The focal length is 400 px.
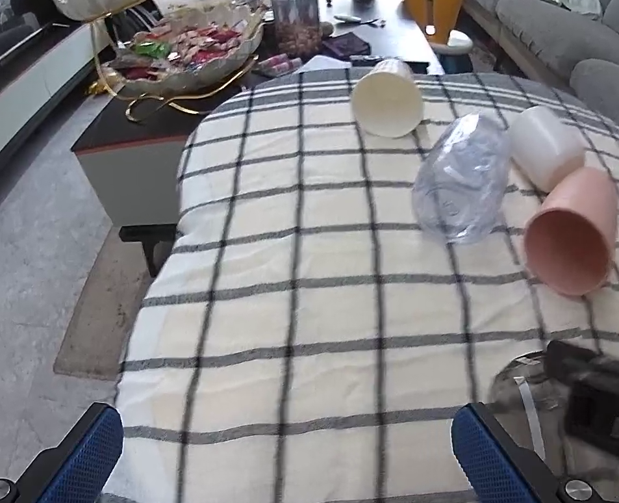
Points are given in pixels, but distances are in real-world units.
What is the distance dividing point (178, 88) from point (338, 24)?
22.38 inches

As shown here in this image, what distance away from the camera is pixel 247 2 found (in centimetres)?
93.2

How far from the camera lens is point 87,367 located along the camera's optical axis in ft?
2.525

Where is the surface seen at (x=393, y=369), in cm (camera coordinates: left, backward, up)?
(-5.3, -23.7, -7.2)

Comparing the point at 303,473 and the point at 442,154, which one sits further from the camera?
the point at 442,154

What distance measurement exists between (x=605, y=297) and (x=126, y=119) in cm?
76.3

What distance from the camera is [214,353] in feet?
0.826

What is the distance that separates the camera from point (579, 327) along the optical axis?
244mm

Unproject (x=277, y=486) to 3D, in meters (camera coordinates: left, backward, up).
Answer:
(0.016, -0.192, -0.129)

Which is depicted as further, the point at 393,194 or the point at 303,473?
the point at 393,194

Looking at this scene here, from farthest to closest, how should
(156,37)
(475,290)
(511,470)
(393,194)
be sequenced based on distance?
(156,37) → (393,194) → (475,290) → (511,470)

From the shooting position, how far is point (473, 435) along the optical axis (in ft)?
0.306

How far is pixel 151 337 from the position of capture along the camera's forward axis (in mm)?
261

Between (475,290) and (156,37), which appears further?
(156,37)

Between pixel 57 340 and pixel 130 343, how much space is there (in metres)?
0.762

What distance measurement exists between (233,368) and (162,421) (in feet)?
0.190

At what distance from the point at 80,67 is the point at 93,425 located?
2188 mm

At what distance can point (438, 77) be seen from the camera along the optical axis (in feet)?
1.618

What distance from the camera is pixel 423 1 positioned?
1.123 metres

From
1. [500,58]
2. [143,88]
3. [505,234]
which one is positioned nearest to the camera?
[505,234]

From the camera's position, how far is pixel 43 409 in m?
0.704

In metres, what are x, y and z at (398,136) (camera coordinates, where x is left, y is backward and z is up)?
(-0.092, -0.394, 0.119)

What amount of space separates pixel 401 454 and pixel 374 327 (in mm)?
86
